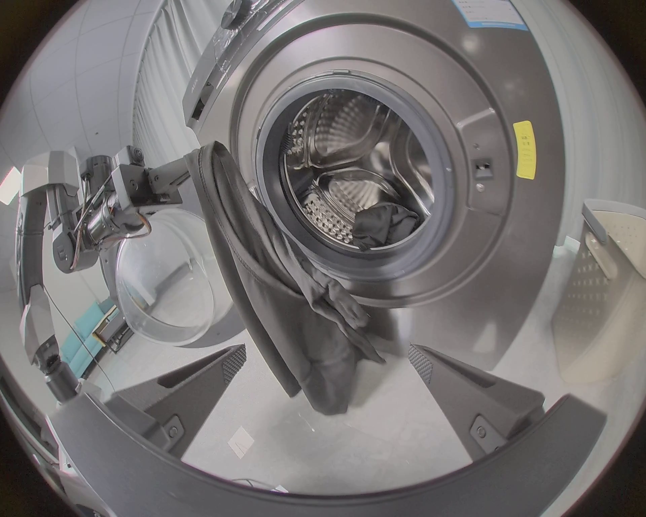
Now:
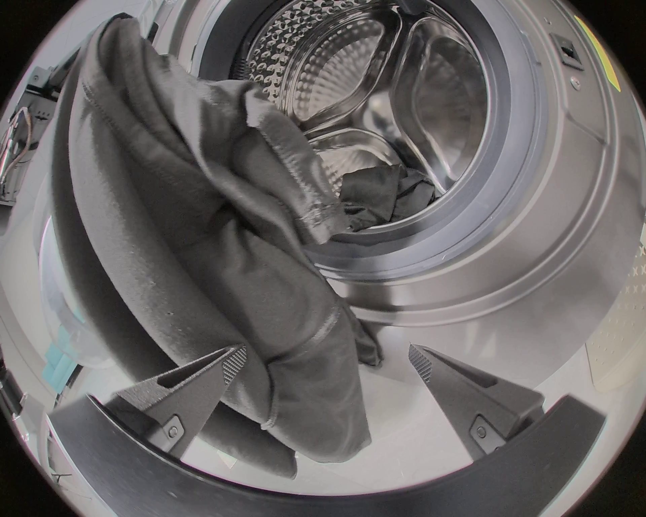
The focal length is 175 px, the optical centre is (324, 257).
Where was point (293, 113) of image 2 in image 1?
[315, 150]
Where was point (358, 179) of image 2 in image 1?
[364, 218]
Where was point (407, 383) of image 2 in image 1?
[402, 357]
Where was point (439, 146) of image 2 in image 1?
[426, 182]
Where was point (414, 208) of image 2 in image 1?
[400, 234]
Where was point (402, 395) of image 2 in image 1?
[398, 365]
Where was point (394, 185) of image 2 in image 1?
[388, 220]
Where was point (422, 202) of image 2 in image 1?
[406, 230]
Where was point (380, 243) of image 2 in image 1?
[376, 259]
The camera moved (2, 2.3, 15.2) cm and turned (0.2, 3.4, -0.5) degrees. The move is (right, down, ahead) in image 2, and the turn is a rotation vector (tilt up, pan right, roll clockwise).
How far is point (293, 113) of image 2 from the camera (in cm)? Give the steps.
In image 1: (315, 150)
Lens distortion: too large to triangulate
Depth by eye: about 37.7 cm
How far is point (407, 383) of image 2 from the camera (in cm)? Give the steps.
In image 1: (402, 357)
Lens distortion: too large to triangulate
Depth by eye: about 30.7 cm
